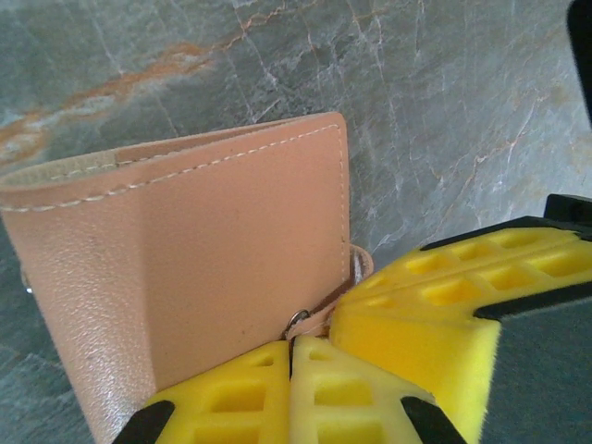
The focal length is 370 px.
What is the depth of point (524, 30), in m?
0.178
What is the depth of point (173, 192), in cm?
6.1
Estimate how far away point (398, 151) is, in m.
0.133
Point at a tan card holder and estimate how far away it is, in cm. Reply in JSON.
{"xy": [171, 254], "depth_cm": 6.3}
